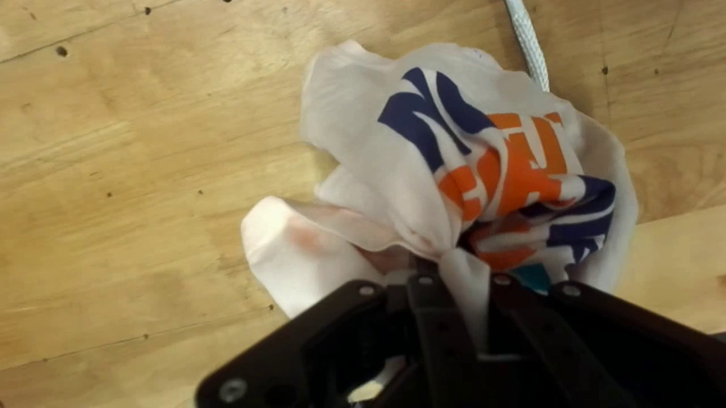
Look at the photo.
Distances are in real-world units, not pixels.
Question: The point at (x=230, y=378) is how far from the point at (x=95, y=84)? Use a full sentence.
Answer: The Euclidean distance from the point at (x=95, y=84) to the point at (x=230, y=378) measures 39.4cm.

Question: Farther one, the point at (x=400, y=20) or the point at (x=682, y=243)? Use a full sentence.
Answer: Of the point at (x=400, y=20) and the point at (x=682, y=243), the more distant from the viewpoint is the point at (x=682, y=243).

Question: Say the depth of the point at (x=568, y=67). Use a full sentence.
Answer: Looking through the camera, the point at (x=568, y=67) is about 35.5cm away.

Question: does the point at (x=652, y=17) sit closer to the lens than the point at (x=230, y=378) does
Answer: No.

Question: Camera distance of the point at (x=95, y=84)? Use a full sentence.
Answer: The depth of the point at (x=95, y=84) is 38.0cm.

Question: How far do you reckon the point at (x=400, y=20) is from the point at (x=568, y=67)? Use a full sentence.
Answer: The distance from the point at (x=400, y=20) to the point at (x=568, y=67) is 14.9cm.

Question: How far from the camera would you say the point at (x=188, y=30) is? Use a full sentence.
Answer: Along the camera's viewing axis, the point at (x=188, y=30) is 36.0cm out.

